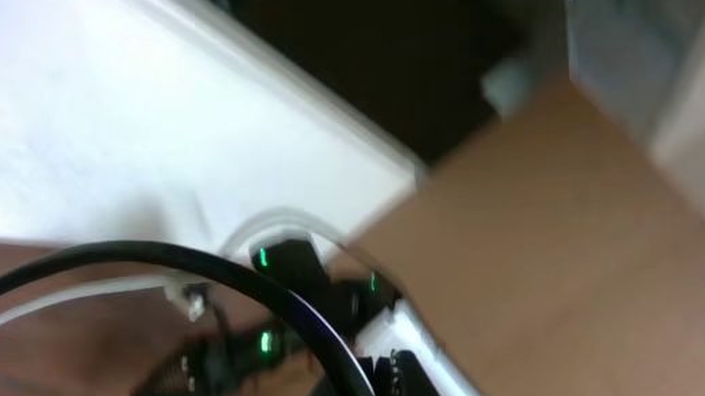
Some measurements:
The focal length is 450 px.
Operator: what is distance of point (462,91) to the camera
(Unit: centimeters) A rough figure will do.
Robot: approximately 98 cm
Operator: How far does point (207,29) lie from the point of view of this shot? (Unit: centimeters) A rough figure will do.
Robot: approximately 48 cm
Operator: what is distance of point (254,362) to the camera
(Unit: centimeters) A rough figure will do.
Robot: approximately 45 cm
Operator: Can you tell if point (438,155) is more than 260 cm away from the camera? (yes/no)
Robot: no
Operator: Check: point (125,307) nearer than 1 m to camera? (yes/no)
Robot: yes
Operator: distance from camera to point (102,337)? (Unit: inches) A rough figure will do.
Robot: approximately 23 in
